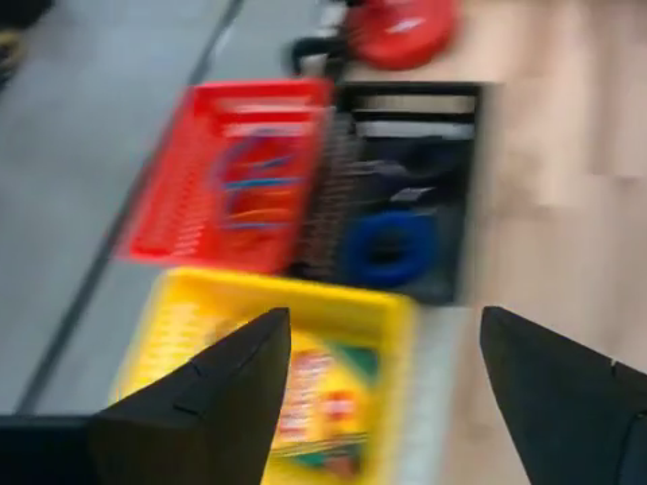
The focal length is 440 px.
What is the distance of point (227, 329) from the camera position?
29.5cm

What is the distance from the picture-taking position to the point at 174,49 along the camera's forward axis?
79.53 inches

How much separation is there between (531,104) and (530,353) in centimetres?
48.6

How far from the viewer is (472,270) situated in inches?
16.63

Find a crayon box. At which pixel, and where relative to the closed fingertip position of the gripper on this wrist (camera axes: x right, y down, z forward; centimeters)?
[318, 402], offset (-1.9, 7.5, 15.1)

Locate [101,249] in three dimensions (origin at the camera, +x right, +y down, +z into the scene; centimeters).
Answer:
(-81.0, 2.7, 164.1)

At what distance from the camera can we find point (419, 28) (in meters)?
0.550

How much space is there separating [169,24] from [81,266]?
122.8cm

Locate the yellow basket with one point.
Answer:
(217, 337)

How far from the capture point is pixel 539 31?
0.529 meters

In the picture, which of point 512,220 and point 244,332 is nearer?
point 244,332

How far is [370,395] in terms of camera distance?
25.4 cm

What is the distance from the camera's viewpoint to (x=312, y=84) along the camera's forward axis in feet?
1.033

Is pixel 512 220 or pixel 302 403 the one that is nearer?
pixel 302 403

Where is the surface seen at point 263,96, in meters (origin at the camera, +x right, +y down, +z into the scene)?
(-0.045, -0.112, 0.337)

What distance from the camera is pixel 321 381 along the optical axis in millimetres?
264

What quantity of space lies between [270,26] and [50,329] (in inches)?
54.36

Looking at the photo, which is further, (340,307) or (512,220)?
(512,220)

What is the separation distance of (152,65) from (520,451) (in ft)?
7.373
